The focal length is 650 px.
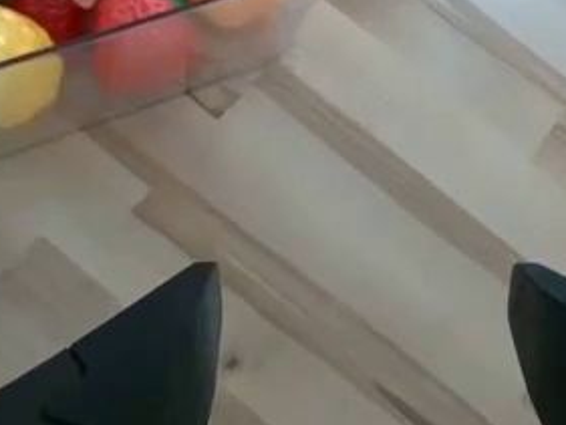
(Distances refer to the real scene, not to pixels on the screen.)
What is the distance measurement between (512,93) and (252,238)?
0.512 ft

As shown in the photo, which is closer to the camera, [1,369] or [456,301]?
[1,369]

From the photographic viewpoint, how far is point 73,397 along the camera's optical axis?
65mm

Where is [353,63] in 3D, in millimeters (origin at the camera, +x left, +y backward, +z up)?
(-35, -321, 74)

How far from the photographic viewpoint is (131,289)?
27.5 cm

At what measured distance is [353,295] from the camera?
288mm

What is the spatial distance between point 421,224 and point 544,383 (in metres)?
0.212

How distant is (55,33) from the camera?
27.5 centimetres

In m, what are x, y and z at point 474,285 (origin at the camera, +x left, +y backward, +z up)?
(-0.088, -0.298, -0.033)

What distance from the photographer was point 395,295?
29.1cm

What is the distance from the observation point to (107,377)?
0.069 metres

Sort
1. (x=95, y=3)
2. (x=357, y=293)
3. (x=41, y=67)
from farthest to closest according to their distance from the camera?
(x=357, y=293) > (x=95, y=3) > (x=41, y=67)

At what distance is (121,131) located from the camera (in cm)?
29.3

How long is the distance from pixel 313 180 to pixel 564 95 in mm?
147

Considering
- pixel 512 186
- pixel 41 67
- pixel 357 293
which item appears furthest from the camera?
pixel 512 186

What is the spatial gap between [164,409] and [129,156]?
0.735ft

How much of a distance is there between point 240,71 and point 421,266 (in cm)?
12.4

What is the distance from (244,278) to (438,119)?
12.4 cm

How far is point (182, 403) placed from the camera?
0.278 ft

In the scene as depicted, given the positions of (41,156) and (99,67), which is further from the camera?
(41,156)

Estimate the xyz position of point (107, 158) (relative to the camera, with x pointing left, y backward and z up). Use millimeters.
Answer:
(75, -289, 24)

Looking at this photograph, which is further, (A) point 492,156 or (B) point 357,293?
(A) point 492,156

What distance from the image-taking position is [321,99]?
0.312m
